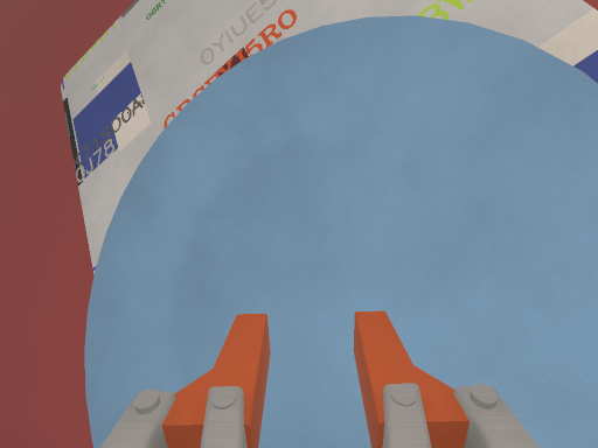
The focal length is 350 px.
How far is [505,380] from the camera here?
4.54 inches

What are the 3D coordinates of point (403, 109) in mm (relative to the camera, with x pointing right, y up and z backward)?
(45, 50, -151)

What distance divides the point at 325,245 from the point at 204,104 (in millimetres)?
113

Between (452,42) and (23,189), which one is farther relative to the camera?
(23,189)

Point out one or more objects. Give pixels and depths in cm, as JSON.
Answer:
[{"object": "plate", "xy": [364, 216], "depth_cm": 15.3}]

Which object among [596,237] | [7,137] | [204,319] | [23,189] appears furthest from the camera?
[7,137]

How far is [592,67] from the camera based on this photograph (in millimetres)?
131

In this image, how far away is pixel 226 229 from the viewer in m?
0.187

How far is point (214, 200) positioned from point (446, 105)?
0.411 feet

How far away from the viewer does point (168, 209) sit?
0.662 ft

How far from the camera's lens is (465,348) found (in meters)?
0.124

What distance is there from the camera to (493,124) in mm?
131

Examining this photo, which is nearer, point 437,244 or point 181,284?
point 437,244

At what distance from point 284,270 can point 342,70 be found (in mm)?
100

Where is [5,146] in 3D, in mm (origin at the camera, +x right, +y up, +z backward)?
(-290, 77, -343)

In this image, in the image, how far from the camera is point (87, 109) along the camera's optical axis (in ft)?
0.949

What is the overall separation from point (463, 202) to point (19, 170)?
370 millimetres

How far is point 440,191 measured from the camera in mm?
141
